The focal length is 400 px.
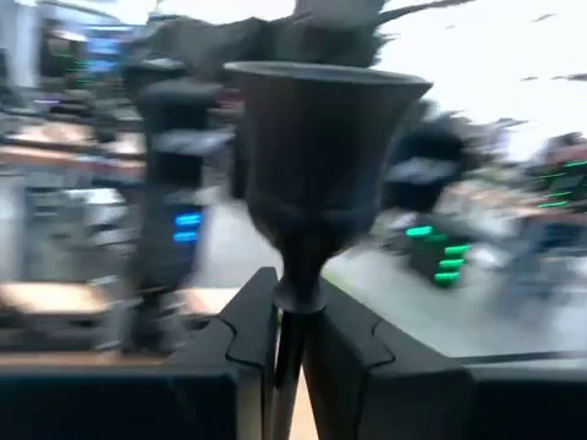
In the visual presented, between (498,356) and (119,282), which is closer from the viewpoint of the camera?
(119,282)

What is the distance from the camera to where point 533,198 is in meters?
3.460

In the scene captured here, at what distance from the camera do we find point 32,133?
5.665 feet

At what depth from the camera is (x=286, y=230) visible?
0.273ft

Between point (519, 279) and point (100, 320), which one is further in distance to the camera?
point (519, 279)

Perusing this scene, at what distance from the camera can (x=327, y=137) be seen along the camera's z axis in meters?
0.075

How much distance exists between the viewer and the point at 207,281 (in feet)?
8.827

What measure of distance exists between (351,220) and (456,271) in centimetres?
366.8

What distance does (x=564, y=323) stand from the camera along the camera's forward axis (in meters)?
3.251

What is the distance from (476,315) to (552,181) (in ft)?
4.236

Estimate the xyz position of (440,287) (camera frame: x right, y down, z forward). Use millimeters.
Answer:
(1222, 570, 3475)

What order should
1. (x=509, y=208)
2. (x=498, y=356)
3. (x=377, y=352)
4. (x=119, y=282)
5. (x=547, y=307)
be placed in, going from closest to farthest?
1. (x=377, y=352)
2. (x=119, y=282)
3. (x=498, y=356)
4. (x=509, y=208)
5. (x=547, y=307)

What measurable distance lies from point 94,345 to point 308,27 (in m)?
0.498

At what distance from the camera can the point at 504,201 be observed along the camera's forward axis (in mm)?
3318

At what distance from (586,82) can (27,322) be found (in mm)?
4139

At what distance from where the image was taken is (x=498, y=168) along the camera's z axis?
3.619 meters

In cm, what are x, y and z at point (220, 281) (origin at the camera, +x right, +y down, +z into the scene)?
(-51.1, 43.0, 273.2)

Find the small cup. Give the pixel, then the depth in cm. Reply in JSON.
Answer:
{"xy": [322, 127], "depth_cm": 7.4}
